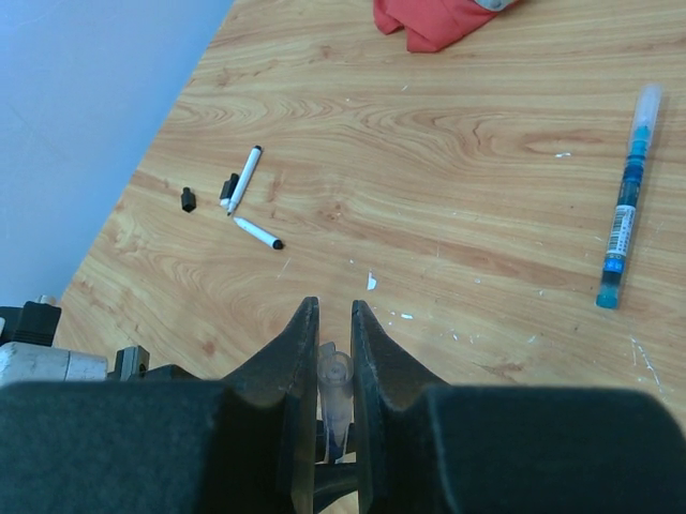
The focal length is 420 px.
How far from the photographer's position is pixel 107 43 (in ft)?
2.006

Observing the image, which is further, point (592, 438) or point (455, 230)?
point (455, 230)

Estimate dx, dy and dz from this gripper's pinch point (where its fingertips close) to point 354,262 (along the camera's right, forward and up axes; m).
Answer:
(0.018, 0.188, 0.013)

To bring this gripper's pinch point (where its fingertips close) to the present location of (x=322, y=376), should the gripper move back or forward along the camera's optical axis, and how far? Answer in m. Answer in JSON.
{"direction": "back", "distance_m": 0.025}

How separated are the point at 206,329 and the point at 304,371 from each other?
0.341 metres

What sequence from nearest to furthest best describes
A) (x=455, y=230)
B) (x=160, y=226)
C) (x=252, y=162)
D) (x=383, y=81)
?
1. (x=455, y=230)
2. (x=383, y=81)
3. (x=252, y=162)
4. (x=160, y=226)

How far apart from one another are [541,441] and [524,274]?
0.251 metres

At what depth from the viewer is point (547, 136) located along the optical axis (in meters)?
0.290

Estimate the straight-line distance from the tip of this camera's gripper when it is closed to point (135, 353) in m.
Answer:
0.079

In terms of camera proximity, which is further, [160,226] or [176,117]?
[176,117]

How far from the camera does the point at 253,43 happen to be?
1.925 ft

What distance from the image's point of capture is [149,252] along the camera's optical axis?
51.4 cm

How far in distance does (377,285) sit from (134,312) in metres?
0.315

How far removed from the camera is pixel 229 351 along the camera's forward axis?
0.372 m

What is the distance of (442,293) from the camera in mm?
286

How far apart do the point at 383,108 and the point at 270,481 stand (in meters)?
0.378

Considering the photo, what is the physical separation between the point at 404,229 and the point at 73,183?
549 millimetres

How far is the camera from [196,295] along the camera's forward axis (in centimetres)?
43.0

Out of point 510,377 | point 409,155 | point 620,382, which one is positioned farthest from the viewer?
point 409,155

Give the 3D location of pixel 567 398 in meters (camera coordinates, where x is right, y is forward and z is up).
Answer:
(0.018, 0.034, -0.012)

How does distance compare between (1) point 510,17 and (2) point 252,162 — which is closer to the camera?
(1) point 510,17

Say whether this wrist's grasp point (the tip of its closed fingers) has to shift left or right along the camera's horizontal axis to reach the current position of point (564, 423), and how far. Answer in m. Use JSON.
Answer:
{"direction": "right", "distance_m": 0.024}

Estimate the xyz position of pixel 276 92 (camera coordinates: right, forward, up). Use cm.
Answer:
(-7.7, 50.4, 19.6)

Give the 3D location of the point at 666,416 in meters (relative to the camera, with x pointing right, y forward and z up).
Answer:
(0.026, 0.033, -0.013)

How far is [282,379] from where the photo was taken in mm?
80

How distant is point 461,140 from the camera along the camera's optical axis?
0.329m

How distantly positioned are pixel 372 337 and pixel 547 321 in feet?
0.585
